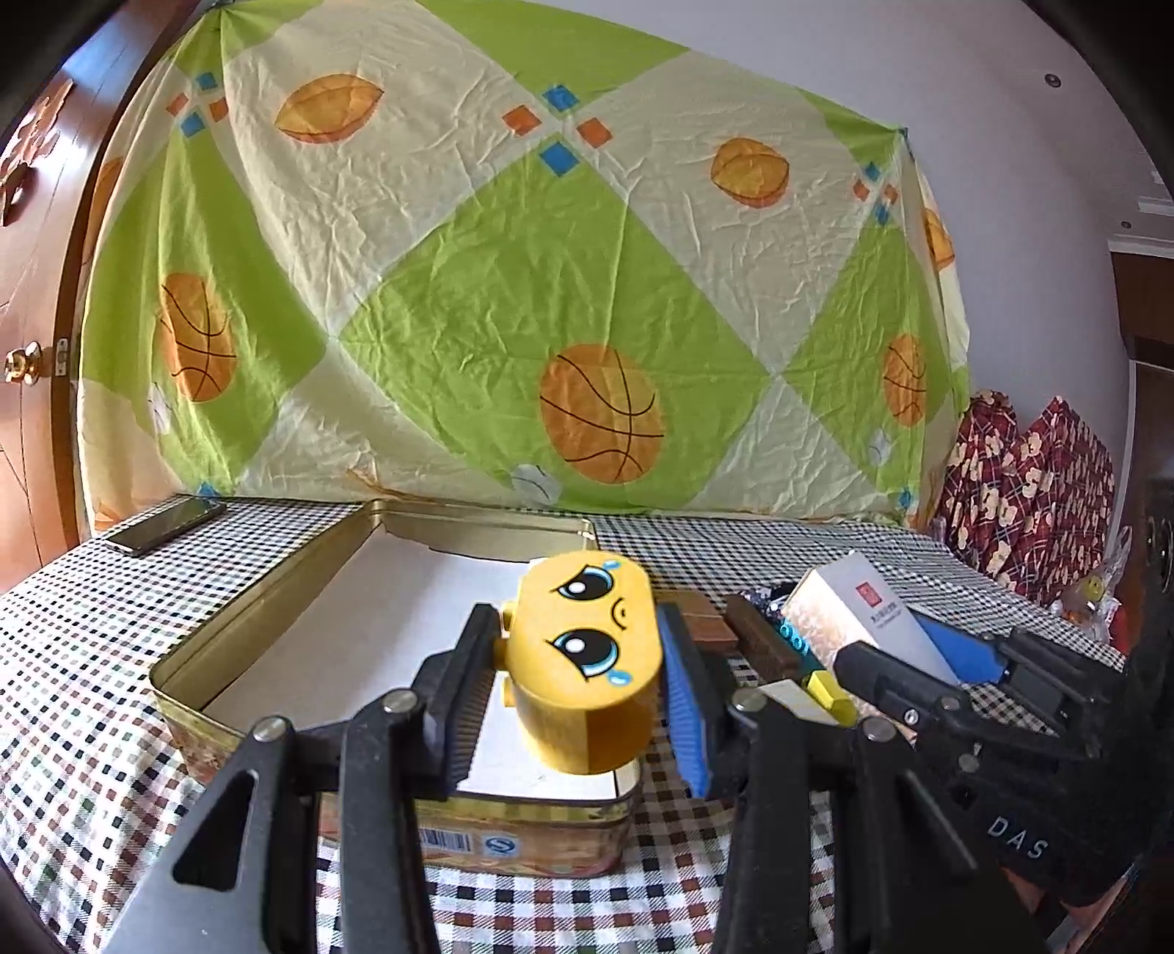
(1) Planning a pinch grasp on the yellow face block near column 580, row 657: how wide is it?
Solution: Around 36 mm, I'd say.
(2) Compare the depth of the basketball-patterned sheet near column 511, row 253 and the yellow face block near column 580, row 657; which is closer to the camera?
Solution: the yellow face block
